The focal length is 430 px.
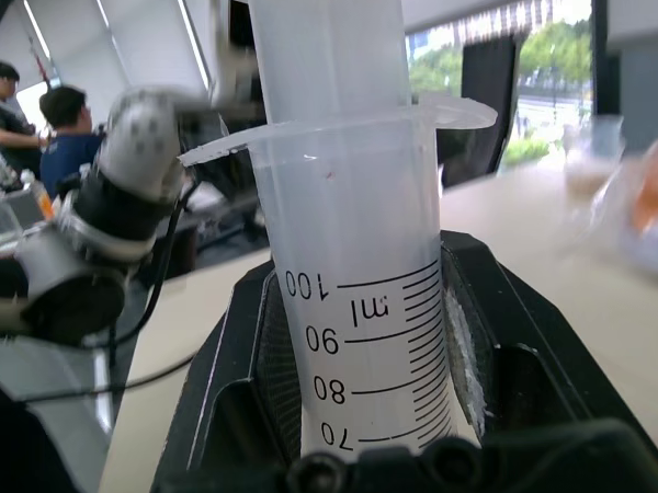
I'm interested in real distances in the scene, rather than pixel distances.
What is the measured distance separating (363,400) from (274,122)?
0.055 meters

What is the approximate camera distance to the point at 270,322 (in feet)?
0.243

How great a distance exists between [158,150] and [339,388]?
222 mm

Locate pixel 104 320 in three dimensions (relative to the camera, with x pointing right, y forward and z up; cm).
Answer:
(-16.5, 31.4, -5.4)

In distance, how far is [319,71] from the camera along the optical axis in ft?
0.243

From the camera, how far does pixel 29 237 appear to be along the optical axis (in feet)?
0.974

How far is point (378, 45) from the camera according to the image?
0.243 ft

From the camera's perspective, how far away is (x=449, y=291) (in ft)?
0.269

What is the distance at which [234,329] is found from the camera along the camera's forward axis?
72 millimetres

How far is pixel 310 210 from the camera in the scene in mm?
74

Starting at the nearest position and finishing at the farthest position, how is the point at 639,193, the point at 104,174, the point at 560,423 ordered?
1. the point at 560,423
2. the point at 104,174
3. the point at 639,193

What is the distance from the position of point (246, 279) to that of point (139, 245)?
0.783 feet

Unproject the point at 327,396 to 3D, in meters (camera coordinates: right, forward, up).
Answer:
(0.000, 0.082, -0.028)

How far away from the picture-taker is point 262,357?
0.214 feet

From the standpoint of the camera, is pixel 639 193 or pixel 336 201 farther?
pixel 639 193

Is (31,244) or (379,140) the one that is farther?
(31,244)

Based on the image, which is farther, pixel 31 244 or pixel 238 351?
pixel 31 244

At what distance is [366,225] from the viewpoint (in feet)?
0.240

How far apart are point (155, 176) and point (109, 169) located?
2.7 cm

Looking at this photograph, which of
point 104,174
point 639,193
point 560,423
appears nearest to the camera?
point 560,423

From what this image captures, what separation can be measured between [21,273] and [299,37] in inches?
11.61

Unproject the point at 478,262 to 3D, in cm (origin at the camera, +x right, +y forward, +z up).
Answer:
(2.7, 7.7, -0.3)
